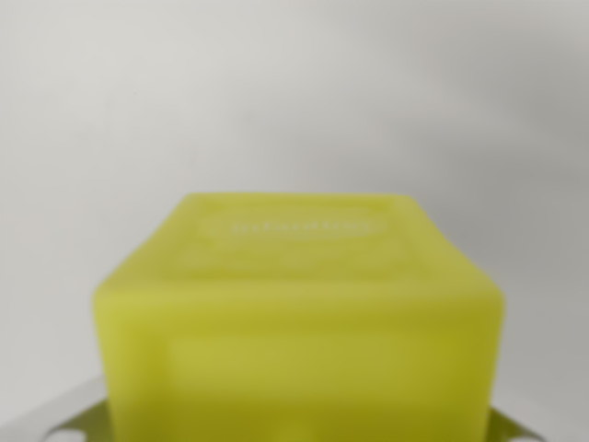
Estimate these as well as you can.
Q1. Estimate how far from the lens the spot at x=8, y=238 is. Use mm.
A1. 333 millimeters

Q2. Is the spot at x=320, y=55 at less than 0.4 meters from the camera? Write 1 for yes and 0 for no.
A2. 1

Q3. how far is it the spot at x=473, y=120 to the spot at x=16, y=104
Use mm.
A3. 298 millimeters

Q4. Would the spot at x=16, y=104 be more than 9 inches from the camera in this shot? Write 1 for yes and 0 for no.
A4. 1

